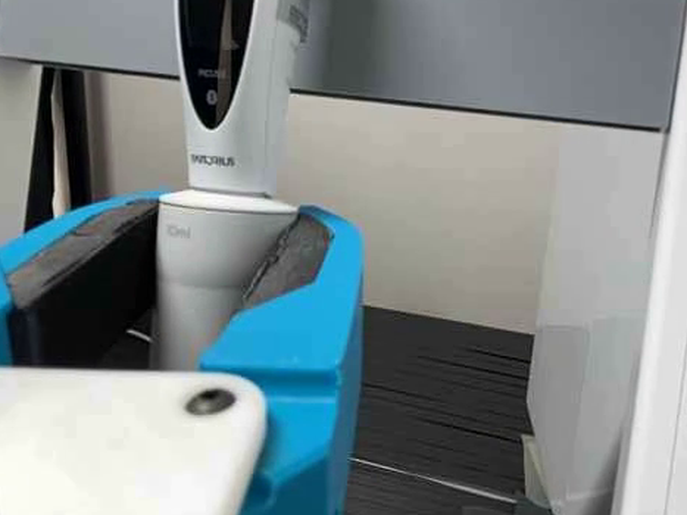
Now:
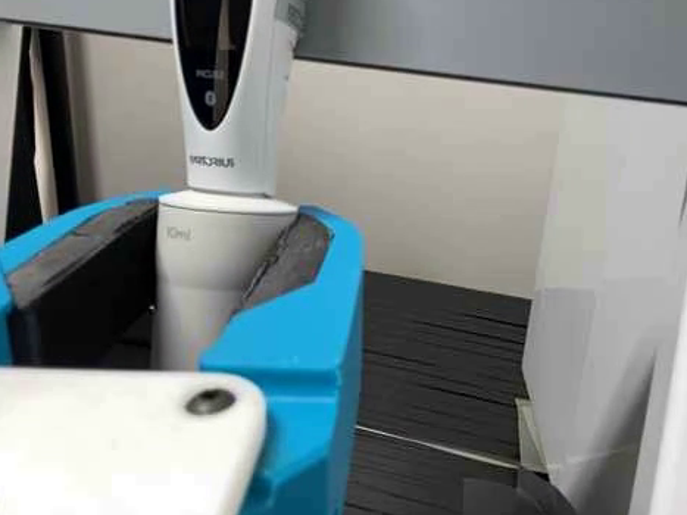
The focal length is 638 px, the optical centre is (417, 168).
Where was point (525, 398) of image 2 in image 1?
[530, 433]
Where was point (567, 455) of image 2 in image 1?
[567, 491]
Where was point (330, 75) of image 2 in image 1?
[338, 115]
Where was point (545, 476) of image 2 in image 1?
[548, 510]
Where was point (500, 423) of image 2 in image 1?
[506, 459]
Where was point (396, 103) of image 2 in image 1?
[402, 141]
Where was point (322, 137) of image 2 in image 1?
[330, 175]
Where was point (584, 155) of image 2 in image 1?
[579, 186]
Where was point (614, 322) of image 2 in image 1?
[607, 349]
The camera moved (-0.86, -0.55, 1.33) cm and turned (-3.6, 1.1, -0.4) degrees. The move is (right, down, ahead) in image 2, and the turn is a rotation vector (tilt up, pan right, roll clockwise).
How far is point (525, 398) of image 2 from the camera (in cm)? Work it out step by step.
Match in image 1: (530, 433)
Lens distortion: small
Corrected for the turn = (530, 433) rotated by (3.6, -1.1, 0.4) degrees = (513, 387)
Disparity in x = 513 - 525 = -12 px
Pixels from centre = 513 - 417 = 96 px
Depth = (focal length × move right - pixels from centre × move ahead) / disparity = (638 × (-0.86) - 96 × 1.33) / (-12) = (-548.68 - 127.68) / (-12) = -676.36 / (-12) = 56.4 cm
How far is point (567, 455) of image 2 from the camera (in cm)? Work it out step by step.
Match in image 1: (567, 491)
Lens distortion: small
Corrected for the turn = (567, 491) rotated by (3.6, -1.1, 0.4) degrees = (548, 442)
Disparity in x = 548 - 567 = -19 px
Pixels from centre = 548 - 417 = 131 px
Depth = (focal length × move right - pixels from centre × move ahead) / disparity = (638 × (-0.86) - 131 × 1.33) / (-19) = (-548.68 - 174.23) / (-19) = -722.91 / (-19) = 38.0 cm
